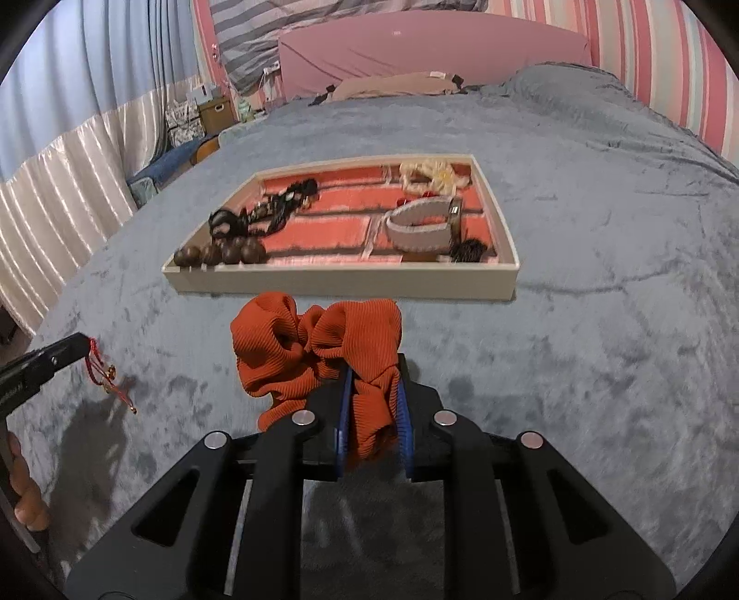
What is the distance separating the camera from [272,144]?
2.201ft

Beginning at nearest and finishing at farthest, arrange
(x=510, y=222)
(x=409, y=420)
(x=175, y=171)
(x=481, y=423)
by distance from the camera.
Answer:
(x=409, y=420), (x=481, y=423), (x=510, y=222), (x=175, y=171)

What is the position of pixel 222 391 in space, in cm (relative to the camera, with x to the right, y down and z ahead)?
(-10.3, 6.8, 17.3)

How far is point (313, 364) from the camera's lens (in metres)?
0.12

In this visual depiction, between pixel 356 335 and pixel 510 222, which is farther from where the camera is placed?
pixel 510 222

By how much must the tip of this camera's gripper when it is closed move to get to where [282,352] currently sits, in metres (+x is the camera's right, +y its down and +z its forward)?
(-0.037, -0.012, -0.017)

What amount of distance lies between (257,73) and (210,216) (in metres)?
1.90

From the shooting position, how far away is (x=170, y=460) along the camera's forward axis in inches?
5.27

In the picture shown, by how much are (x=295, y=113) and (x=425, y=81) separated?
73.2 cm

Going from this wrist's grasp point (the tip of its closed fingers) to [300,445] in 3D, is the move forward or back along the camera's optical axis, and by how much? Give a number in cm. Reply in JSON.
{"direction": "back", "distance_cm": 6.3}

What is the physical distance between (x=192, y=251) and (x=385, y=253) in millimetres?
177

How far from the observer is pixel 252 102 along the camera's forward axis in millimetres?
1616

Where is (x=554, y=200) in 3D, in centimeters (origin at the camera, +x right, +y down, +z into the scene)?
(24.1, -12.2, 30.2)

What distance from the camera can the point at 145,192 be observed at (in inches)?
46.74

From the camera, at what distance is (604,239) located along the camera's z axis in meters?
0.23

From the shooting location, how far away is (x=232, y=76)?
141.9 centimetres

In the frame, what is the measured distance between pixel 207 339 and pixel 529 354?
0.24 meters

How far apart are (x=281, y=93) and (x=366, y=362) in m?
2.05

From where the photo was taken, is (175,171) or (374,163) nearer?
(374,163)

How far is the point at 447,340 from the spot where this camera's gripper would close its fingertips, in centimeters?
7.4

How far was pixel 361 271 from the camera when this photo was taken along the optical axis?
0.20 m

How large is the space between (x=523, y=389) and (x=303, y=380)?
5.05 inches

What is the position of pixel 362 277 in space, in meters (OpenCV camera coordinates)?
(-0.005, -0.012, 0.204)

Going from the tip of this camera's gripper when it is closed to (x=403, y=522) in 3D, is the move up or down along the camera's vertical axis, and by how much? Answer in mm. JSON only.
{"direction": "down", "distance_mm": 76}

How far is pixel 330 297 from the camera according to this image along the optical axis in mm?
225

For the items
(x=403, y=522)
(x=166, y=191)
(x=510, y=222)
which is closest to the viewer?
(x=403, y=522)
